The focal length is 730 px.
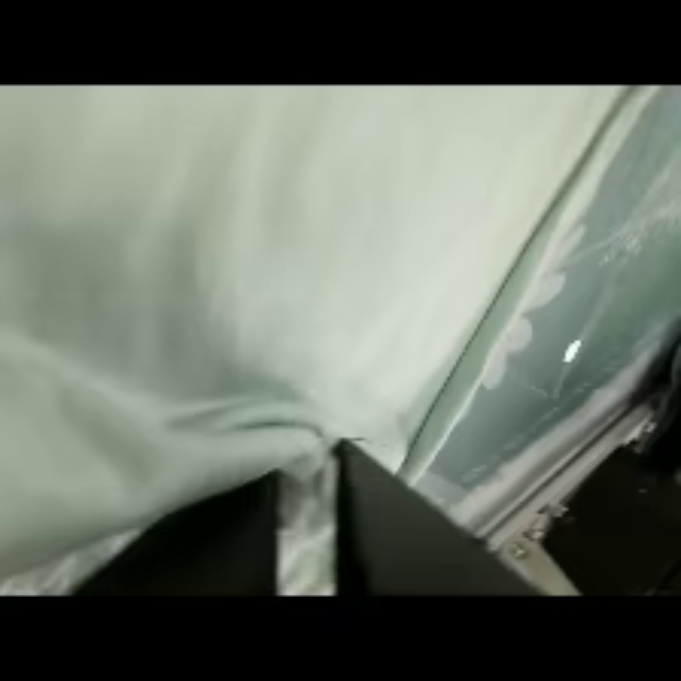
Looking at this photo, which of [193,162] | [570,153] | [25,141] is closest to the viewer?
[25,141]

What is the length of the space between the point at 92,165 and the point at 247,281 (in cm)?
4.6

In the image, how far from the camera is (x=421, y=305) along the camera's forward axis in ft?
0.685

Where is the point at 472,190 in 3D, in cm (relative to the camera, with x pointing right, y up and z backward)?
(4.1, 4.3, -19.4)

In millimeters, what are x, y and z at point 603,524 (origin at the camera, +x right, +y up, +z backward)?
(176, -106, -449)

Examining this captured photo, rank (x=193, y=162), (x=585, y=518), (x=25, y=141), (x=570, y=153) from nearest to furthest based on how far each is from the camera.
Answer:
(x=25, y=141)
(x=193, y=162)
(x=570, y=153)
(x=585, y=518)

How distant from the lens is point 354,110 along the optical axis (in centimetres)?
14.4

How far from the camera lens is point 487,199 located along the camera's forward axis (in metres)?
0.203

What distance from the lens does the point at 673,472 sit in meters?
0.471

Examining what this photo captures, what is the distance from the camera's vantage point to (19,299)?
112mm

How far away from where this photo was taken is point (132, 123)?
0.360 ft

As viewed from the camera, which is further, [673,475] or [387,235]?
[673,475]

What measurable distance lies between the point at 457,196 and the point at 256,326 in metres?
0.069

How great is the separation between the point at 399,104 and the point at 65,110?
0.247ft

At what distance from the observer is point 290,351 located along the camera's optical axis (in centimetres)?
17.3

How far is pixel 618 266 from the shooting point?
12.51 inches

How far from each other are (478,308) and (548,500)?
24.9 cm

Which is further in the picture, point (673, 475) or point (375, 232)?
point (673, 475)

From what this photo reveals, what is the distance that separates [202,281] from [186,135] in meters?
0.030

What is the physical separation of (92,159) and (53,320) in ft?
0.090

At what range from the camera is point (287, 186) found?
142 mm

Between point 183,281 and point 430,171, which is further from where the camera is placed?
point 430,171

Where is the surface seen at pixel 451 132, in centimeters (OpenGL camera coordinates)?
(3.2, 5.2, -17.2)
